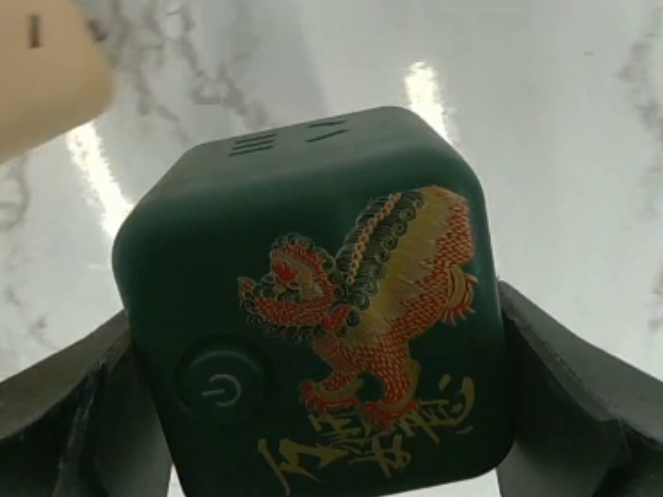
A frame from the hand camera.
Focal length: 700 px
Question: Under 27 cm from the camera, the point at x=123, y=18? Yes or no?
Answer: Yes

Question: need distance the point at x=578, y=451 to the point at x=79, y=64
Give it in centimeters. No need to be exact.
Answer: 13 cm

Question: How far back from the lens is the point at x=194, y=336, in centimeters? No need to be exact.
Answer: 10 cm

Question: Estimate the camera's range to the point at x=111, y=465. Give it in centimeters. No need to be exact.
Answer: 10 cm

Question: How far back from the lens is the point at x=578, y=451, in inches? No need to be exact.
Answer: 4 in

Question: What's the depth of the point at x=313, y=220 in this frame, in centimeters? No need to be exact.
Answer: 10 cm

